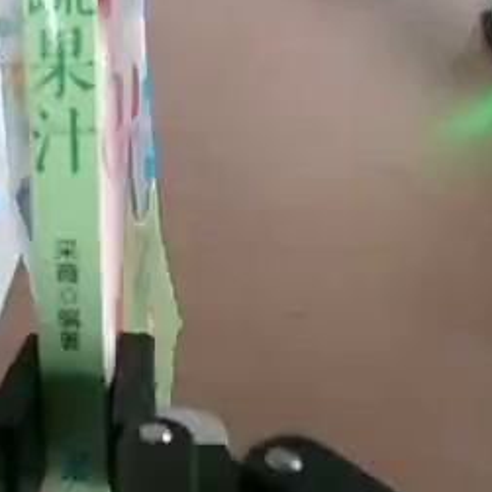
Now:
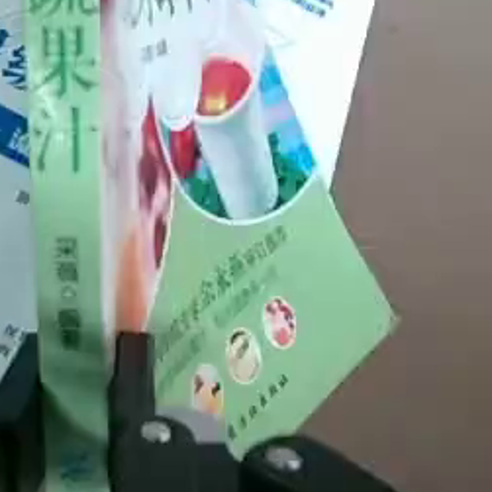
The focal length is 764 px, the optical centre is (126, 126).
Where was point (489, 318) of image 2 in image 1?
[174, 348]
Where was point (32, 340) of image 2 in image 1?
on the gripper
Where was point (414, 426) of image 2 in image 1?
hidden
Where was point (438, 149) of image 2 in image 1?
hidden
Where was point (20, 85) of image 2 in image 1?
out of view
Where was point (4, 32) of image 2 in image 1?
out of view
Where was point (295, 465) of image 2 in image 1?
on the gripper
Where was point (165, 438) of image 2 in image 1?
on the gripper
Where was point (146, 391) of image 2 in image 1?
on the gripper
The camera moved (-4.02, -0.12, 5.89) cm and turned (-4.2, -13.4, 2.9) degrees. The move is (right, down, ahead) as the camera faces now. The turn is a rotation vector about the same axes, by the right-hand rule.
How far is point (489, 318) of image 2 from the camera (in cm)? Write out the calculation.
In image 1: (174, 348)
Lens distortion: small
Corrected for the turn = (174, 348) rotated by (4.2, 13.4, -2.9) degrees = (367, 289)
Shift in x = 367 − 489 = -122 px
Pixels from centre = 367 − 126 = 241 px
Depth = (focal length × move right − pixels from centre × move ahead) ÷ shift = (764 × (-4.02) − 241 × 5.89) ÷ (-122) = (-3071.28 − 1419.49) ÷ (-122) = -4490.77 ÷ (-122) = 36.8 cm
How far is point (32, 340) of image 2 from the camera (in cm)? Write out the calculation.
In image 1: it moves with the camera, so can't triangulate
Estimated depth ≈ 14.6 cm
